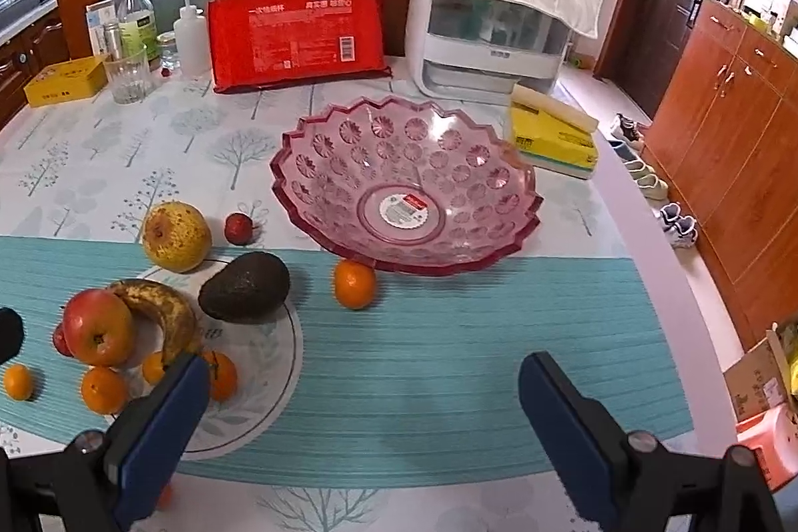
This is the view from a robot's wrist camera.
Which direction, right or left, should a viewer glance to move from the avocado over to the red apple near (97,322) in this picture?
Left.

Within the frame, could more equal-width items be lined up side by side to the left of the red apple than to its right?
No.

Is the brown banana more or less of a hazard to an arm working on the left side of the view than to one on the right?
More.

